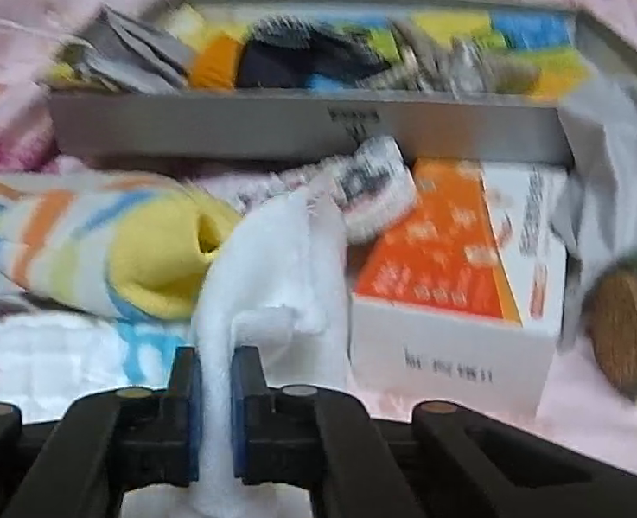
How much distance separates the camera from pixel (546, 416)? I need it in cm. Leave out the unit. 23.0
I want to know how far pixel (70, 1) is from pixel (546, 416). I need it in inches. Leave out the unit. 18.6
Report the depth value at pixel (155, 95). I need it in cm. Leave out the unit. 30.8
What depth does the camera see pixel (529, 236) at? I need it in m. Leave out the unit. 0.257
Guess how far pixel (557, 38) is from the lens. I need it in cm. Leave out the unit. 48.0
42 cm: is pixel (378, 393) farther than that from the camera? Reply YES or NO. NO.
